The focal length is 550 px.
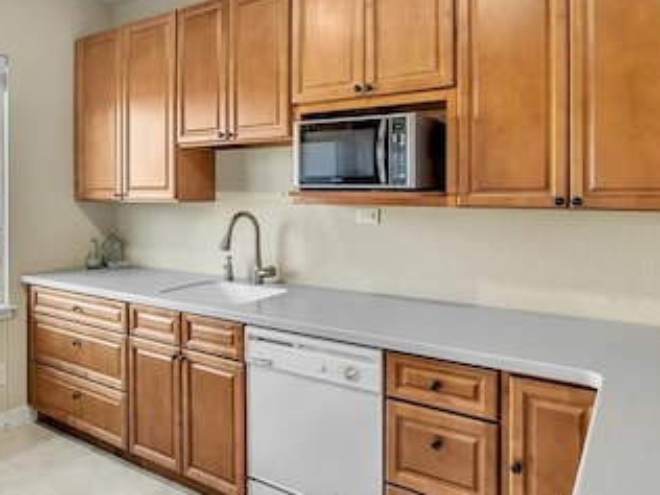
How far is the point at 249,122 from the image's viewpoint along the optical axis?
2638 millimetres

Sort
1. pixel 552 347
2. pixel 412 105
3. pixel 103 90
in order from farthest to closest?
pixel 103 90 > pixel 412 105 > pixel 552 347

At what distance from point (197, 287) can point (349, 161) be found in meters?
1.20

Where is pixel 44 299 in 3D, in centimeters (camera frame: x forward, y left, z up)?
(316, 169, -30)

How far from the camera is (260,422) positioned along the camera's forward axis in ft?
7.62

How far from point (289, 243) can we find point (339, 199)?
689 millimetres

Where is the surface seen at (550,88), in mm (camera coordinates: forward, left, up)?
(1920, -753, 555)

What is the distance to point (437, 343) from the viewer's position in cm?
189

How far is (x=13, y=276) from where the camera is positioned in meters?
3.19

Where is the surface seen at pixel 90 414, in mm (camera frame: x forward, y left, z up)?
(2975, 1308, -897)

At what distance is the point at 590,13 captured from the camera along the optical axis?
183 cm

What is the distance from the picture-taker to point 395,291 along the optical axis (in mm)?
2652

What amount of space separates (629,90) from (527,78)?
0.32m

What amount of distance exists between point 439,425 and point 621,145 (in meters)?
1.09

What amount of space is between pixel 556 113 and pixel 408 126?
51cm

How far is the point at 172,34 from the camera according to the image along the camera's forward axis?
2.89 meters

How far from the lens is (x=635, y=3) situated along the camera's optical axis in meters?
1.77

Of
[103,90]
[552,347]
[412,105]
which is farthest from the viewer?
[103,90]

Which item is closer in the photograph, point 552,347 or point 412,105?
point 552,347

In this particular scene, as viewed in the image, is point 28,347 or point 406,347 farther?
point 28,347

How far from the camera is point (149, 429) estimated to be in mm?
2725

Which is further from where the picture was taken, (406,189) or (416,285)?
(416,285)

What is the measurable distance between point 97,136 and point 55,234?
2.26 ft
